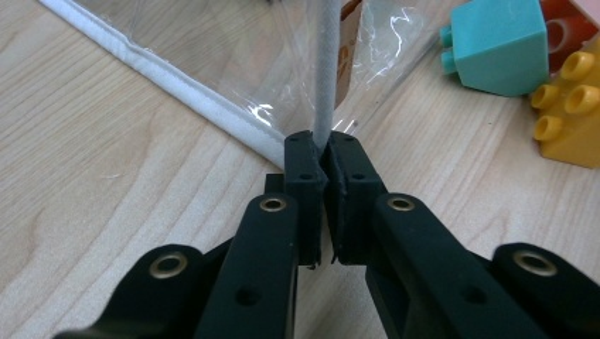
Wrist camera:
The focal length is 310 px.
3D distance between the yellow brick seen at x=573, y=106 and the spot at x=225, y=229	12.8 centimetres
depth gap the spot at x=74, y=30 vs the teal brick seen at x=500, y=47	3.2 centimetres
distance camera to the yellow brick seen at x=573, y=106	10.6 centimetres
